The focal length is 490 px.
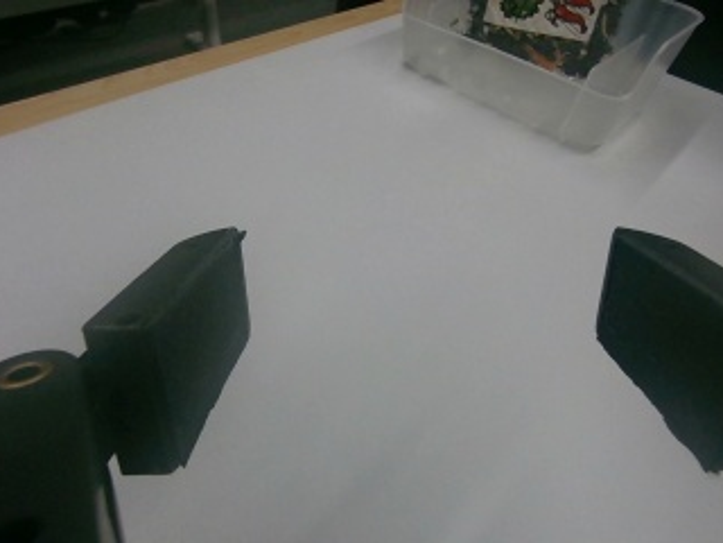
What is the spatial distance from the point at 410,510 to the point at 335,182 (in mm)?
225

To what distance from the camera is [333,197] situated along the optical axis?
1.118 ft

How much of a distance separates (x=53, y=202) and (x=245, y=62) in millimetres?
230

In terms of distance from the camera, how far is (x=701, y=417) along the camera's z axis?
3.03 inches

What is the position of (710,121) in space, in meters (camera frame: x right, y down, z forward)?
(0.354, -0.153, 0.472)

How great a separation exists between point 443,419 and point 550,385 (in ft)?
0.204

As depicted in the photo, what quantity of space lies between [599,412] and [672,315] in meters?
0.184

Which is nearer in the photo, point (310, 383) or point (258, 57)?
point (310, 383)

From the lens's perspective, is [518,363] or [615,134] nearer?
[518,363]

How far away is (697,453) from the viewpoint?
78 mm

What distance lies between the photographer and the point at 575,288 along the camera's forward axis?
30.0 centimetres

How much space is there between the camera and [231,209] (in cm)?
32.5

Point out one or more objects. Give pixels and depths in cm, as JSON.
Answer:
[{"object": "container", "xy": [579, 102], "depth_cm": 38.1}]

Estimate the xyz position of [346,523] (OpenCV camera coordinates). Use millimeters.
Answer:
(-6, 103, 200)

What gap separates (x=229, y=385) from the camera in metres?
0.239

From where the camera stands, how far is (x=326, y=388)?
0.793ft

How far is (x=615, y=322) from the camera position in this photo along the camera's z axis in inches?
3.84

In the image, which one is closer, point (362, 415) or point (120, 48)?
point (362, 415)
